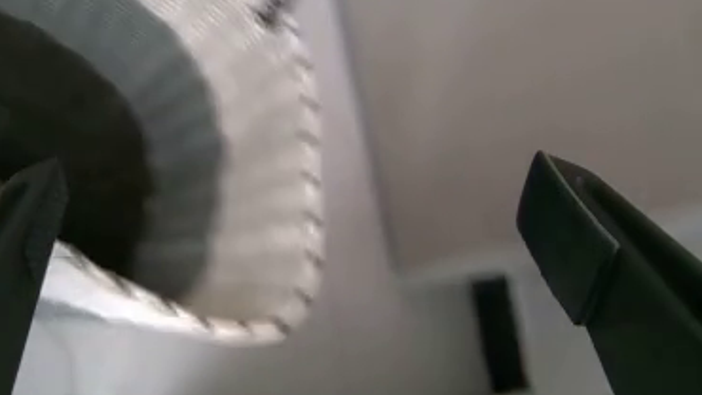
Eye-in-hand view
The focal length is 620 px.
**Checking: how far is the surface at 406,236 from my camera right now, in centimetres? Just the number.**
113.7

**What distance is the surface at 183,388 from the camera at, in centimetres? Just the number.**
84.0

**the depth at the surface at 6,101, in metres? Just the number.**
0.690

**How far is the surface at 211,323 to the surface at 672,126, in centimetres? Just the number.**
69.6

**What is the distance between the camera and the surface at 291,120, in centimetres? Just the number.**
53.4

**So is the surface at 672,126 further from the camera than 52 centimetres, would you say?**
yep

